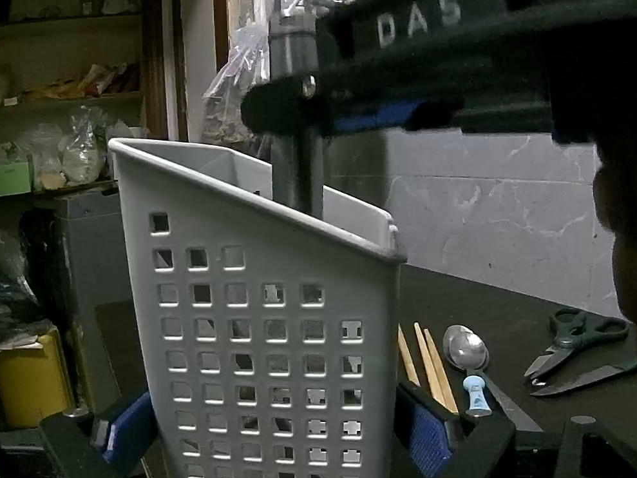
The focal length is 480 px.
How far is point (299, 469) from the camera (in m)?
0.134
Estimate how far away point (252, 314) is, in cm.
12.3
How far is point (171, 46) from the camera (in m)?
1.897
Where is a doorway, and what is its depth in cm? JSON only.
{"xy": [47, 153], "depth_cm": 190.5}
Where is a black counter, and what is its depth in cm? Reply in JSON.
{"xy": [518, 320], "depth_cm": 47.0}
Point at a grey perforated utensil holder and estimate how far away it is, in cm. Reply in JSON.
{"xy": [266, 346], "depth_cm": 12.5}
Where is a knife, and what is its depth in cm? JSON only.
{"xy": [589, 378], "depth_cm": 32.0}
